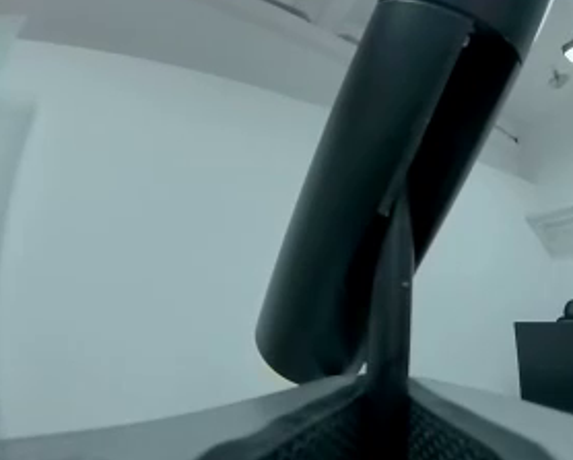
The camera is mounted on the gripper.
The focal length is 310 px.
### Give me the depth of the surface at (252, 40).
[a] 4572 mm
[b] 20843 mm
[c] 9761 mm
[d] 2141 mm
[d]

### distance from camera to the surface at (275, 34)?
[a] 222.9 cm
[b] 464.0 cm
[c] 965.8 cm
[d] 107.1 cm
[a]

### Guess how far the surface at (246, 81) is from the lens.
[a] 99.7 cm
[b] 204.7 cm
[b]

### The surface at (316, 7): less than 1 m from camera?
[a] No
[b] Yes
[a]

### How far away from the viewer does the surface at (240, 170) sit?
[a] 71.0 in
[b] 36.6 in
[a]

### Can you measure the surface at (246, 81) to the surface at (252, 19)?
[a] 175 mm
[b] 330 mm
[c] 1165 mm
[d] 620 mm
[d]

